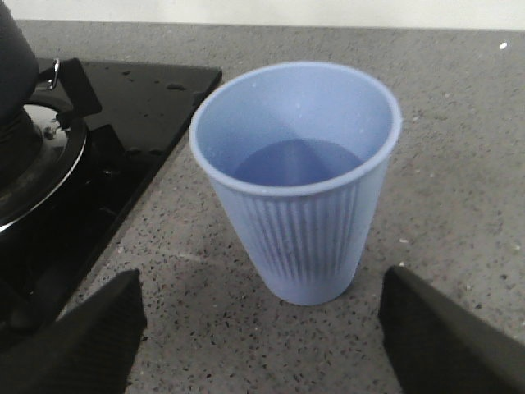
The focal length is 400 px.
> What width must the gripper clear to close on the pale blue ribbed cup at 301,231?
0.075 m.
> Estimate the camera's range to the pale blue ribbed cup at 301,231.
0.151 m.
